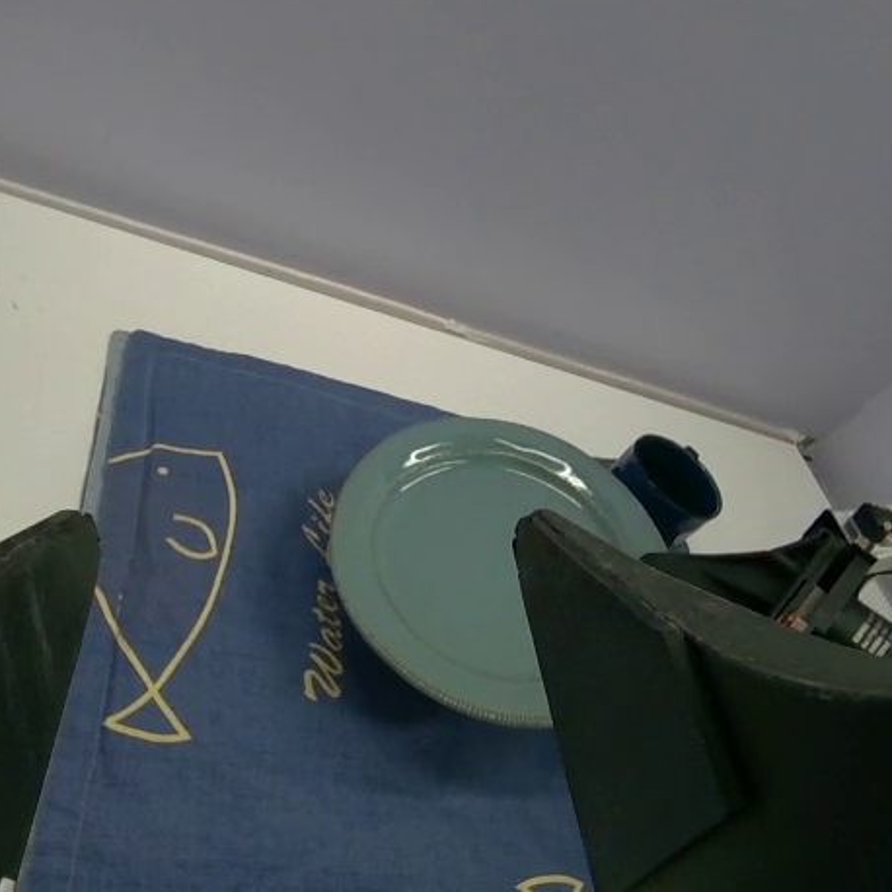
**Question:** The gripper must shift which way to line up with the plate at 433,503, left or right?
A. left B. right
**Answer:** B

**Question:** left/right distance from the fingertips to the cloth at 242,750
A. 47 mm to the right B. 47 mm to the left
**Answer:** B

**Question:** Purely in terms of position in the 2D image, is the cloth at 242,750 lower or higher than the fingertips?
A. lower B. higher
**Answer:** A

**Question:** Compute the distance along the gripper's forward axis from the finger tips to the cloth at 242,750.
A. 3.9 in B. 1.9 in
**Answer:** B

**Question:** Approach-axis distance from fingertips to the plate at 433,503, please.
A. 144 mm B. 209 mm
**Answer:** B

